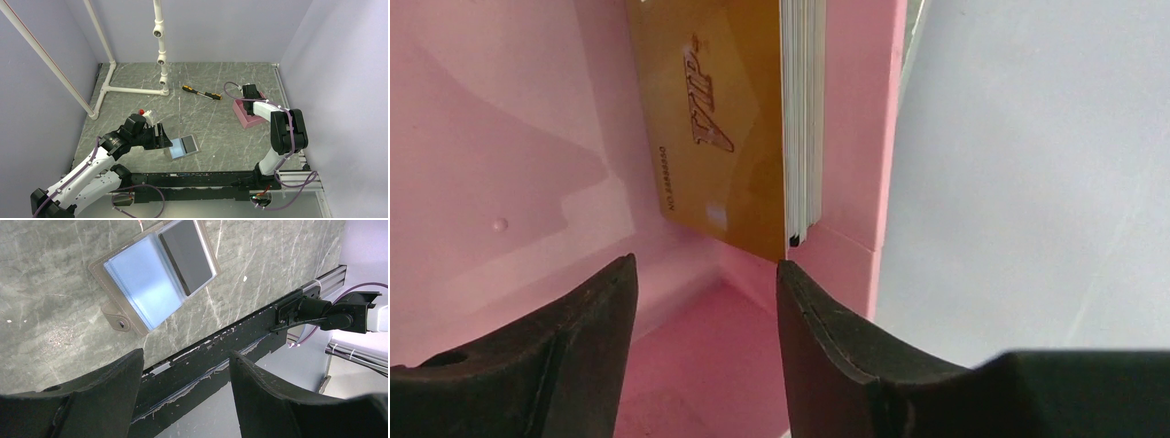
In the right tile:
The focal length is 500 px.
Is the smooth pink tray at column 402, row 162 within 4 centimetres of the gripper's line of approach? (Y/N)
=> N.
